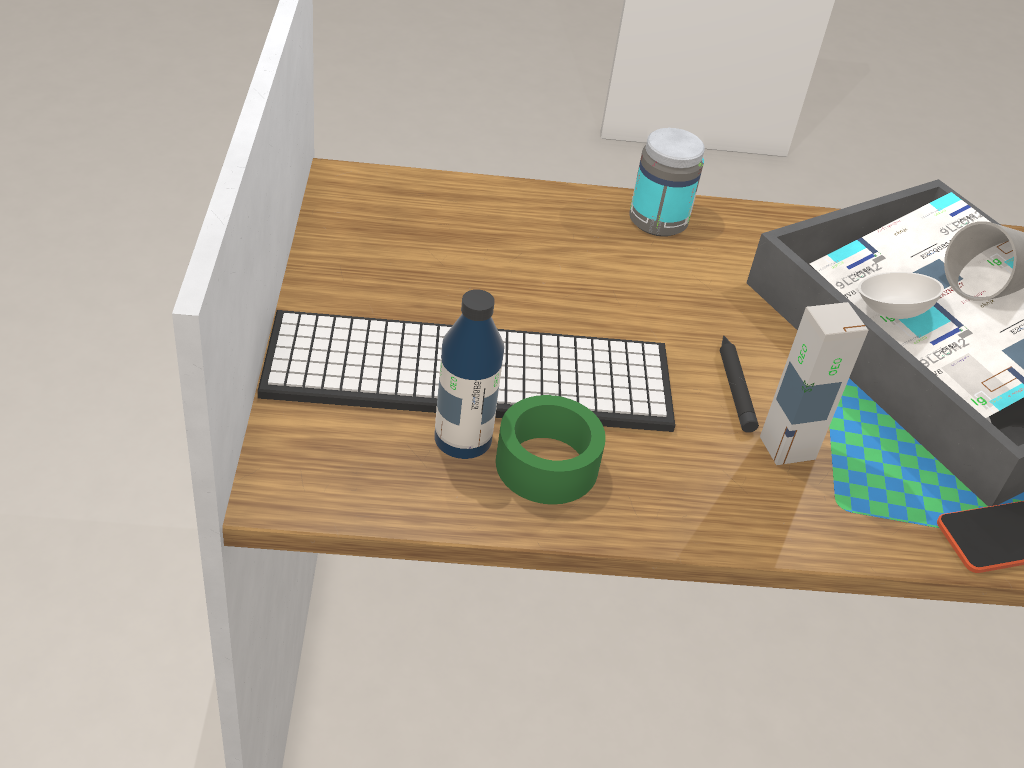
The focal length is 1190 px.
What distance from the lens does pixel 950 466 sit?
1.256 meters

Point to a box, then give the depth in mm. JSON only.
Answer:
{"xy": [813, 382], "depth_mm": 1158}

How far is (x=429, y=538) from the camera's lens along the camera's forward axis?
1121mm

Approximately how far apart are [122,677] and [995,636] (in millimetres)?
1519

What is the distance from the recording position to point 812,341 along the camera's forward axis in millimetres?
1139

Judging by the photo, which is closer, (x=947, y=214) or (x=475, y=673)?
(x=947, y=214)

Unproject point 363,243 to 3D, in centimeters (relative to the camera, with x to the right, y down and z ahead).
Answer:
(-17.9, -16.9, 143.7)

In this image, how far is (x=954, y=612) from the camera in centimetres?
218.7

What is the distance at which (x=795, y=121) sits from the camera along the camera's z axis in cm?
319.9

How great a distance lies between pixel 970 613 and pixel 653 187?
3.899ft

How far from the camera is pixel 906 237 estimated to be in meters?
1.442

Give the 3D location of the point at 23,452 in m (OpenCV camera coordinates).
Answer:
(-0.914, 0.128, 2.231)

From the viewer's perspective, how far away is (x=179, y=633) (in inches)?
78.08

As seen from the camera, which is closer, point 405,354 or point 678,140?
point 405,354

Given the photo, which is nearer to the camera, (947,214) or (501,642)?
(947,214)

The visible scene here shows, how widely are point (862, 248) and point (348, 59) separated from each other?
2.296m

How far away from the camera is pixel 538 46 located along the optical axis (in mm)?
3591

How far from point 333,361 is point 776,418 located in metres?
0.465
